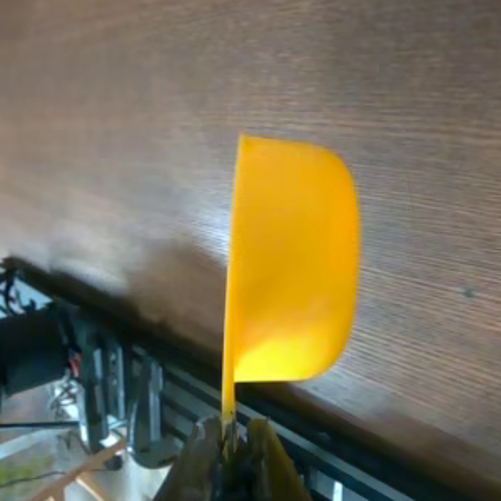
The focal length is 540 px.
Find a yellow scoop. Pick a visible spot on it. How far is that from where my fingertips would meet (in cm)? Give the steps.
Where the fingertips would meet: pixel (239, 443), depth ≈ 9.5 cm
Yellow scoop: pixel (296, 222), depth ≈ 11.5 cm
Forward = object depth − fingertip depth = 11.5 − 9.5 = 2.0 cm
Right of the fingertips ≈ 1.2 cm
Down from the fingertips ≈ -3.9 cm
Distance = √(forward² + right² + down²) = √(2.0² + 1.2² + (-3.9)²) = 4.5 cm
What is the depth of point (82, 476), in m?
1.817
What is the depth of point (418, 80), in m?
0.222
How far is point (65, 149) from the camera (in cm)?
47.2
